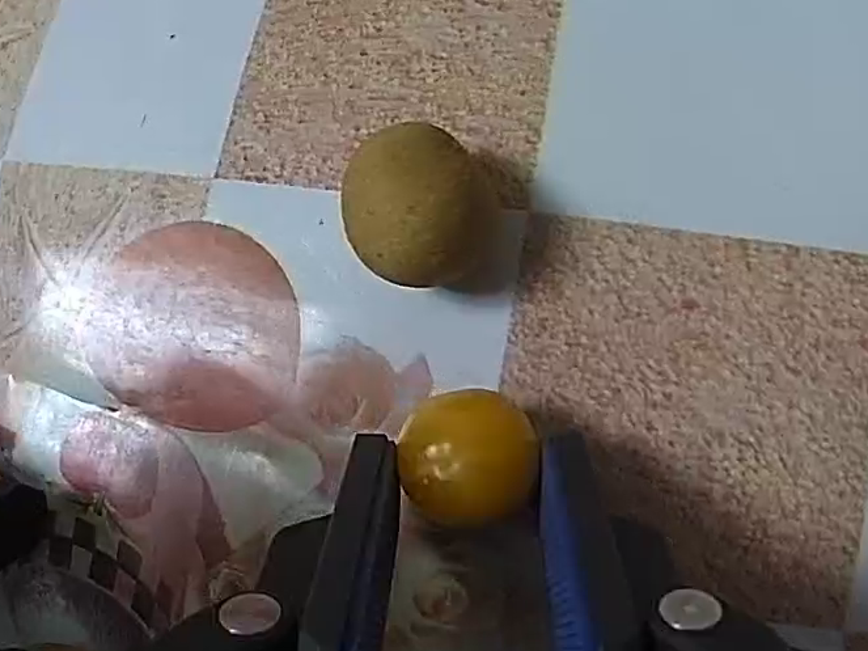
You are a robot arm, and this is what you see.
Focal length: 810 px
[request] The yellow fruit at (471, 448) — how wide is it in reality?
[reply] 21 mm
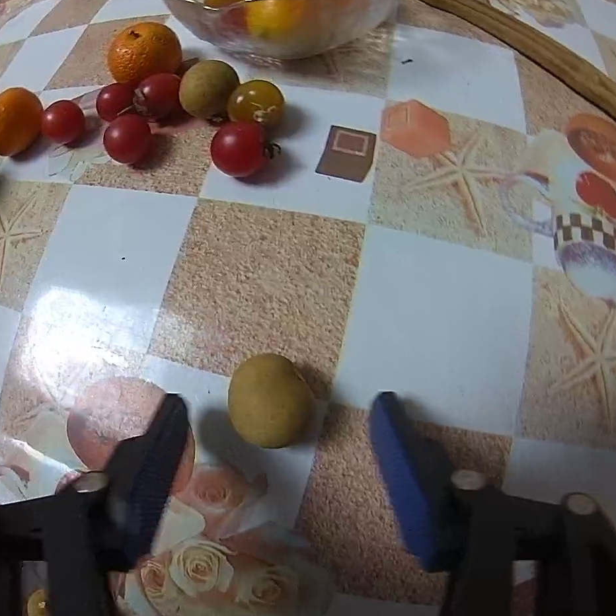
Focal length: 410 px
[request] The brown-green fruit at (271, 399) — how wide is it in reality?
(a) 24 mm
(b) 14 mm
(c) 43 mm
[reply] a
